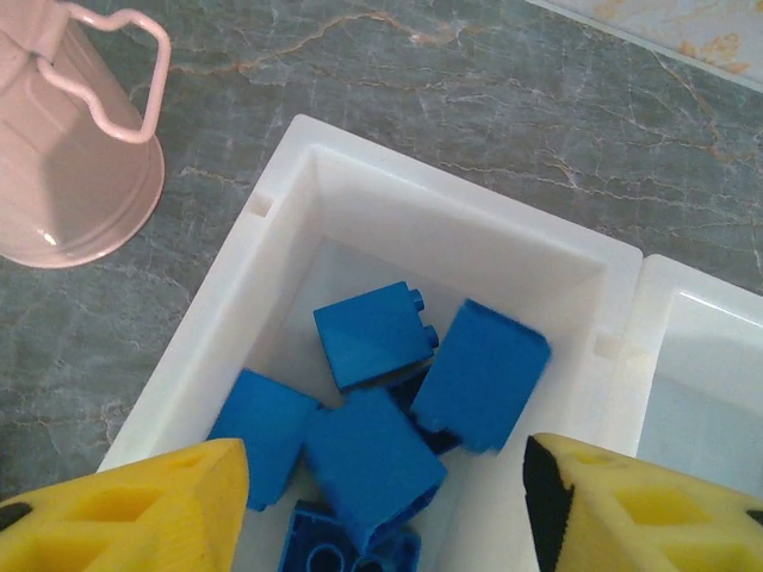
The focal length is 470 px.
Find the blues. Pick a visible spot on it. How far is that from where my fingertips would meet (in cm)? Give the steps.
Where the fingertips would meet: at (381, 460), depth ≈ 9.4 cm
Blues: at (364, 340), depth ≈ 17.8 cm
Ahead = object depth - fingertip depth = 17.8 - 9.4 = 8.4 cm
Right of the fingertips ≈ -0.5 cm
Down from the fingertips ≈ -1.5 cm
Straight-line distance = √(ahead² + right² + down²) = √(8.4² + (-0.5)² + (-1.5)²) = 8.5 cm
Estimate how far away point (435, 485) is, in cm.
16.5
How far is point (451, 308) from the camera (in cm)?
21.4
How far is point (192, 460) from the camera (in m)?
0.080
